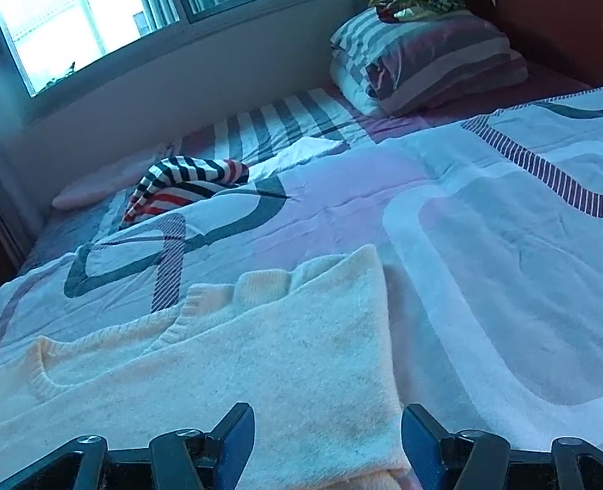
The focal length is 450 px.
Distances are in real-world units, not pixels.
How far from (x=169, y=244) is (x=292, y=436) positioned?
278 mm

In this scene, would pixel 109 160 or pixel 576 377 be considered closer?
pixel 576 377

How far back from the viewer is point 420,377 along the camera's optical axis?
0.215 metres

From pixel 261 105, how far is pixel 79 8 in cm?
106.8

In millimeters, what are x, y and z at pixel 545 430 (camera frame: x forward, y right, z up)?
(166, 109, -81)

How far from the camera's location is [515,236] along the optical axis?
286mm

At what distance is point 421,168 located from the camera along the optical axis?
40.4 centimetres

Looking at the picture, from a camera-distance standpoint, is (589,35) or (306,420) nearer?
(306,420)

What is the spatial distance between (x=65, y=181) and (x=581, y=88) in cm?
212.8

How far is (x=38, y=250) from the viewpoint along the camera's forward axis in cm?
145.8

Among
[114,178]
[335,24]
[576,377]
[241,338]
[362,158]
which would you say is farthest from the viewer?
[335,24]

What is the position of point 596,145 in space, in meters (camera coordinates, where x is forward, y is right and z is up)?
(0.359, 0.281, 0.107)

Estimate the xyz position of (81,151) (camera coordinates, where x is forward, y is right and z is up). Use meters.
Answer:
(1.881, -1.024, 0.459)

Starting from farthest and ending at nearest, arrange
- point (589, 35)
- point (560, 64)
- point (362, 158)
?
point (560, 64)
point (589, 35)
point (362, 158)

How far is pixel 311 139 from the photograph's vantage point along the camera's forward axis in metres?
1.240

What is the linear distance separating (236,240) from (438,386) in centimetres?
23.9

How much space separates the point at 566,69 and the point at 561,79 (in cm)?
4.0

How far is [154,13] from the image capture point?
1799 mm

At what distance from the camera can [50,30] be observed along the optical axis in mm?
1775

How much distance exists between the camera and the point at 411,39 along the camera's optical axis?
1.245m

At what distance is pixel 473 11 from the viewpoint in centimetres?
159.4

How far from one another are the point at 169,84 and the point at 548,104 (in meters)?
1.732

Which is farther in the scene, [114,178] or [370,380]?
[114,178]
